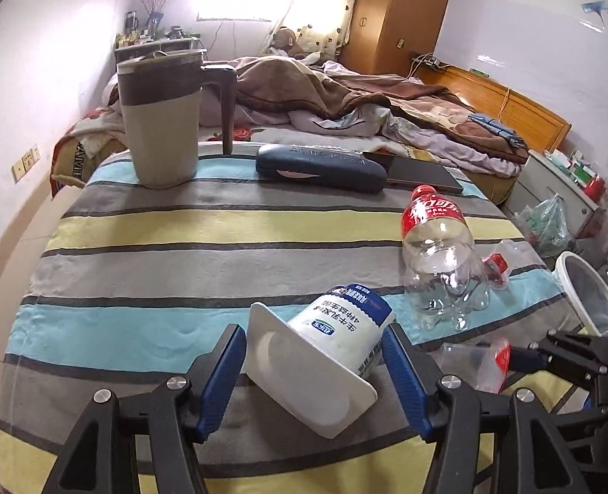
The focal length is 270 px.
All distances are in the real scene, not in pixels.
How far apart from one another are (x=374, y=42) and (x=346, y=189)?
221.2 cm

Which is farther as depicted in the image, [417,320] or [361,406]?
[417,320]

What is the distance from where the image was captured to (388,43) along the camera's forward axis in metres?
1.66

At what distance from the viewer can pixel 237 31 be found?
193.2cm

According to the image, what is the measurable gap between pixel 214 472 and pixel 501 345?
0.566ft

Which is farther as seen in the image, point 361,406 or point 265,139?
point 265,139

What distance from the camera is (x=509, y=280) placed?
22.8cm

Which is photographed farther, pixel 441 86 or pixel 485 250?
pixel 441 86

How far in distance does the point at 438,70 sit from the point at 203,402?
234.8cm

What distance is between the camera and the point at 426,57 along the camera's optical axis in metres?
1.62

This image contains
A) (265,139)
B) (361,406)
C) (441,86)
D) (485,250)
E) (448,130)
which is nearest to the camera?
(361,406)

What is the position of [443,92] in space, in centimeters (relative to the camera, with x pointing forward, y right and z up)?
(138.1, 88.4, 101.7)

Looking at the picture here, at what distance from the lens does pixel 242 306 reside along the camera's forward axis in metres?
0.17

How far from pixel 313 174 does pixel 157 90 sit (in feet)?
0.58

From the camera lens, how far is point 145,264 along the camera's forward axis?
173mm

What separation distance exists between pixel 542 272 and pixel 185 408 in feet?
1.26

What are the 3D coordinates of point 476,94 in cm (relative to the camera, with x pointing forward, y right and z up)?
(133.5, 113.8, 104.4)

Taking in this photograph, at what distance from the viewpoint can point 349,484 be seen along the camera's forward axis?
94 mm

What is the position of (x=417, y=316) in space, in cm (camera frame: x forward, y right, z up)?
(18.0, 8.2, -5.0)

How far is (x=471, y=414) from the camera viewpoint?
0.179ft

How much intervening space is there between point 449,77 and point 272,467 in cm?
228.2

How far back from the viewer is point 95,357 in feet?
0.38

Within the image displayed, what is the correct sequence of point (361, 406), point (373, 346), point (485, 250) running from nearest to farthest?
point (361, 406)
point (373, 346)
point (485, 250)
